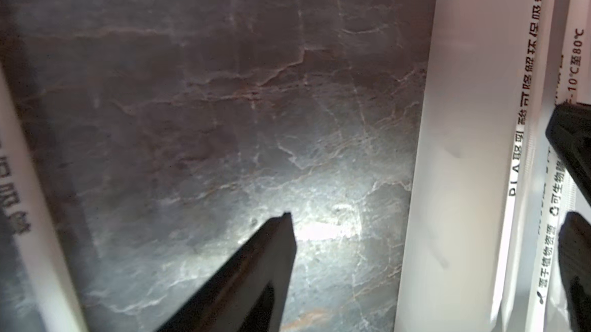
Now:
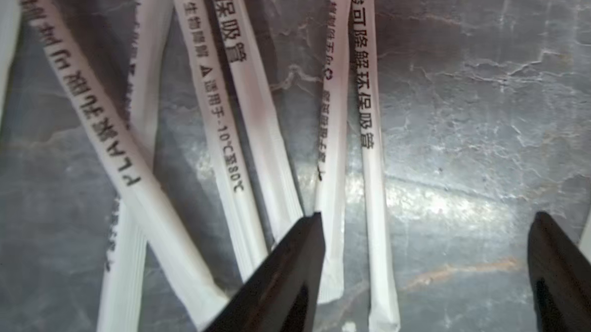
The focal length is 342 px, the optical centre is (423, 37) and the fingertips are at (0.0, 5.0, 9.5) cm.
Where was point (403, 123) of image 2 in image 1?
[100, 181]
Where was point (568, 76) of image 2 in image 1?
[344, 73]
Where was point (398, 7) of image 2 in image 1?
[50, 24]
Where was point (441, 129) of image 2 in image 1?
[168, 176]
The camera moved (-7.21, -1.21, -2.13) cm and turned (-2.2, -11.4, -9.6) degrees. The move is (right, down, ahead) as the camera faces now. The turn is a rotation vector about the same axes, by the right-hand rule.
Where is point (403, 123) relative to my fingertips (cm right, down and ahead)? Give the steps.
In image 1: (100, 181)
Lens distortion: small
Corrected for the turn = (100, 181) rotated by (2.2, 11.4, 9.6) degrees = (198, 104)
Disparity in x = 198 − 403 = -205 px
Pixels from centre = 198 − 423 = -225 px
Depth = (focal length × move right − pixels from centre × move ahead) ÷ disparity = (342 × (-7.21) − (-225) × (-2.13)) ÷ (-205) = (-2465.82 − 479.25) ÷ (-205) = -2945.07 ÷ (-205) = 14.4 cm
Right of the camera ≈ -0.8 cm
Down from the camera ≈ 3.4 cm
Offset = (right, down, depth) − fingertips = (-0.8, 3.4, 14.4) − (0.0, 5.0, 9.5) = (-0.8, -1.6, 4.9) cm
Between the fingers? no
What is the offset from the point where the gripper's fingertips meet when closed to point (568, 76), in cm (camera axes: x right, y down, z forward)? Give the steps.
In image 1: (344, 73)
Lens distortion: small
Corrected for the turn = (344, 73) rotated by (2.2, 11.4, 9.6) degrees = (410, 51)
Disparity in x = 410 − 568 = -158 px
Pixels from centre = 410 − 423 = -13 px
Depth = (focal length × move right − pixels from centre × move ahead) ÷ disparity = (342 × (-7.21) − (-13) × (-2.13)) ÷ (-158) = (-2465.82 − 27.69) ÷ (-158) = -2493.51 ÷ (-158) = 15.8 cm
Right of the camera = (x − centre x) × depth ÷ focal length = (568 − 423) × 15.8 ÷ 342 = 6.7 cm
Down from the camera = (y − centre y) × depth ÷ focal length = (76 − 37) × 15.8 ÷ 342 = 1.8 cm
Offset = (right, down, depth) − fingertips = (6.7, 1.8, 15.8) − (0.0, 5.0, 9.5) = (6.7, -3.2, 6.3) cm
Between the fingers? no
